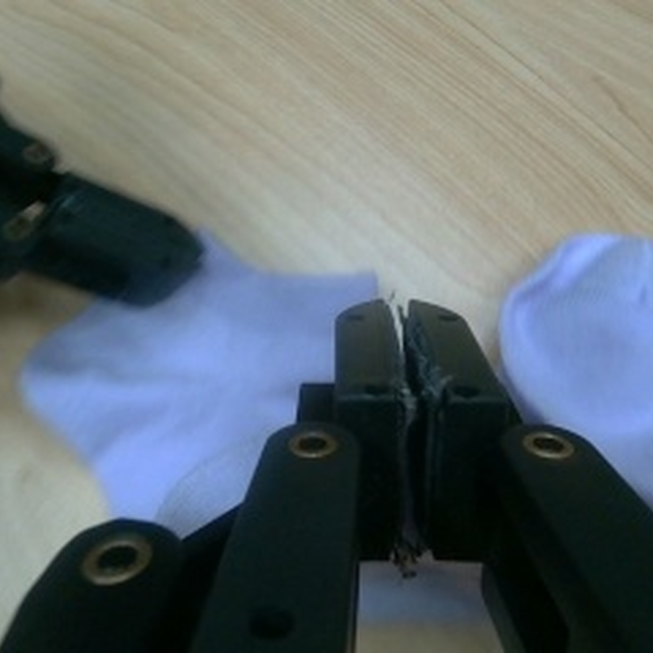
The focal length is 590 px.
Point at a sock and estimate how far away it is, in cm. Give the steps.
Location: (161, 382)
Edge pixels: (88, 461), (332, 277)
Size in pixels = √((332 - 88)² + (461 - 277)²) = 306 px
Actual size ≈ 8.4 cm
Depth = focal length · actual size / size in pixels = 590 · 8.4 / 306 = 16.2 cm
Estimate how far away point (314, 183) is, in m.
0.197
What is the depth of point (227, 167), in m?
0.201
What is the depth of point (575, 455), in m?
0.071
